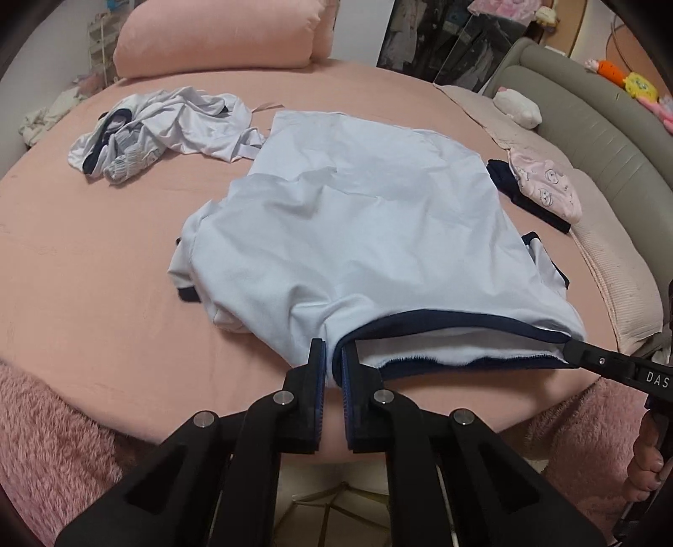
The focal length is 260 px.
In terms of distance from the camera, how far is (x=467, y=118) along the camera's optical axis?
0.726m

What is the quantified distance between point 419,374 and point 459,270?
3.88 inches

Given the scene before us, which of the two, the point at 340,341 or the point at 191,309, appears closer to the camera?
the point at 340,341

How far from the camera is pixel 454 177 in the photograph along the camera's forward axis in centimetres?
33.9

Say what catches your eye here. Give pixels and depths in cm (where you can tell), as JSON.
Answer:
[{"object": "fuzzy pink blanket", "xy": [50, 441]}, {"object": "crumpled white garment", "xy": [168, 126], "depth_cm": 26.9}, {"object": "pink bed", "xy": [84, 274]}, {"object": "folded pink garment", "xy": [547, 189]}, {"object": "pale blue T-shirt", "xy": [358, 219], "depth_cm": 22.3}]

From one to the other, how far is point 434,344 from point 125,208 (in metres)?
0.351

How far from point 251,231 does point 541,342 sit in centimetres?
25.6

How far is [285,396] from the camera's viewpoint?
8.1 cm

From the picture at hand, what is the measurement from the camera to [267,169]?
281 millimetres

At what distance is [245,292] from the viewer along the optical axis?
14.8 centimetres

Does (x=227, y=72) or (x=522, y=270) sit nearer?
(x=522, y=270)

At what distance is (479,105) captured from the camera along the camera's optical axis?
0.846 metres

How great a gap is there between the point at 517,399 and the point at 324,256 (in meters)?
0.228

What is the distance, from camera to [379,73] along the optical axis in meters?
0.864

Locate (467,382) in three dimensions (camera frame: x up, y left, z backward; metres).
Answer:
(-0.088, -0.119, -0.192)

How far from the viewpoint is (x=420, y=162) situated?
348mm

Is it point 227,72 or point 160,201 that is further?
point 227,72

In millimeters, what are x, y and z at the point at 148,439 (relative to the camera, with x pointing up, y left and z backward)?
(-114, 132, -127)
